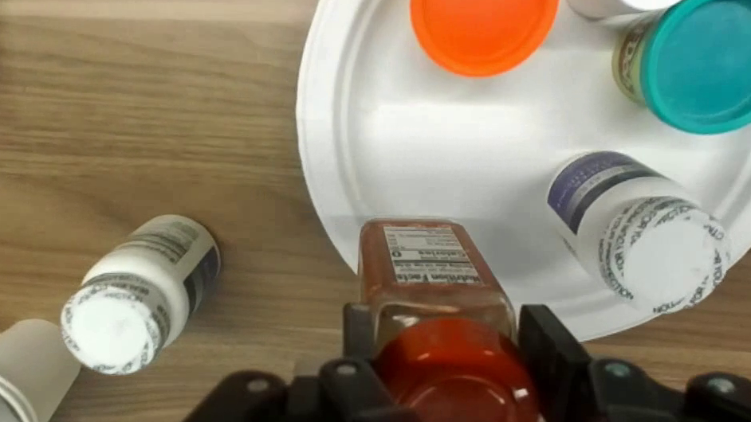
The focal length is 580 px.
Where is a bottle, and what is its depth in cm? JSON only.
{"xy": [145, 287], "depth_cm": 22.9}
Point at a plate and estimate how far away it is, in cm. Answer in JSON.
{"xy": [432, 144], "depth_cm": 27.4}
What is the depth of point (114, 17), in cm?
26.3
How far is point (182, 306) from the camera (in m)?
0.245
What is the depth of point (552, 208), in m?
0.264
